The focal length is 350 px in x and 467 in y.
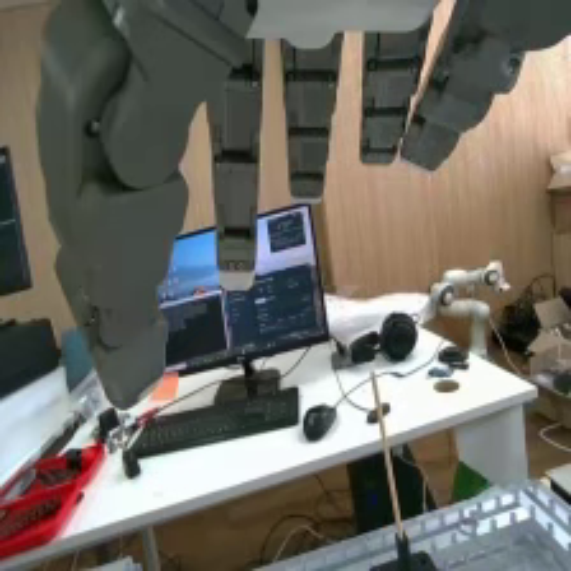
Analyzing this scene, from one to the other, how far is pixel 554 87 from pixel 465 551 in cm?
339.8

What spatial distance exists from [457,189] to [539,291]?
99.4cm

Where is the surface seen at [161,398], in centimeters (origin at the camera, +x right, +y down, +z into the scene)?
(-36.6, 24.8, 100.0)

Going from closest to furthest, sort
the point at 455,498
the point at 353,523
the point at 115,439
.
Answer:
the point at 115,439
the point at 455,498
the point at 353,523

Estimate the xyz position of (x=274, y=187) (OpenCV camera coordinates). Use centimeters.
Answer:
(-12.0, -57.2, 274.0)

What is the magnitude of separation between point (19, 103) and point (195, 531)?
2.539 m

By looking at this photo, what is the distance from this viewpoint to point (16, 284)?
104.6 cm

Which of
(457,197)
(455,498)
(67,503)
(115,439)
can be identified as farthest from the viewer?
(457,197)

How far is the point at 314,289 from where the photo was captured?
1.037 m

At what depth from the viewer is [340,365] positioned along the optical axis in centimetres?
108.2

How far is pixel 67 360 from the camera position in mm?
2392

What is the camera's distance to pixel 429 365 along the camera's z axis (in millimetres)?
954

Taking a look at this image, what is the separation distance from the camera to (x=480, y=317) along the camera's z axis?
2471 mm

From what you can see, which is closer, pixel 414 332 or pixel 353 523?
pixel 414 332

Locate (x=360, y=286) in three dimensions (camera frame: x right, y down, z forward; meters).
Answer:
(0.538, 0.014, 2.640)

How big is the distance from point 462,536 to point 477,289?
9.292 ft

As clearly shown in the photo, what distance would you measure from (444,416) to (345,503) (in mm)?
1096

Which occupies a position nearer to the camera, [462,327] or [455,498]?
[455,498]

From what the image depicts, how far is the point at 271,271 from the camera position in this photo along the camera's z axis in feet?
3.432

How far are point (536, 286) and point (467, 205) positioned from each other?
81.7 centimetres

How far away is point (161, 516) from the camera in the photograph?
0.670m

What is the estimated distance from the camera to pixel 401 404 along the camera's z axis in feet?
2.668
